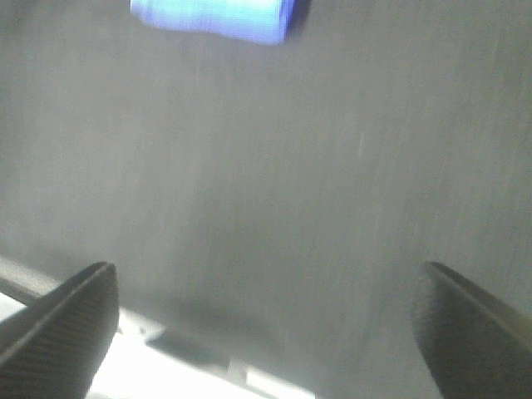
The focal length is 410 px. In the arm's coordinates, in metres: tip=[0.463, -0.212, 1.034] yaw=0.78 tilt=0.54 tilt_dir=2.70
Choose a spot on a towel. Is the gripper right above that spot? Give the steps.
Towel: pixel (212, 17)
Where the gripper would land: (319, 258)
Offset right in the picture ≈ -0.108 m
Offset up in the picture ≈ 0.252 m
Picture right, in the arm's axes = (cos(yaw), sin(yaw)) = (cos(0.78), sin(0.78)) = (0.711, 0.703)
Picture up, in the arm's axes = (-sin(yaw), cos(yaw)) = (-0.703, 0.711)
Move = offset right × picture right + offset up × picture up = -0.108 × (0.711, 0.703) + 0.252 × (-0.703, 0.711) = (-0.254, 0.103) m
Target = tip + move = (0.463, -0.212) + (-0.254, 0.103) = (0.209, -0.109) m
Length of the move = √((-0.254)² + 0.103²) = 0.274 m
Lined up (within 0.02 m)? 0.274 ≥ 0.02, so no
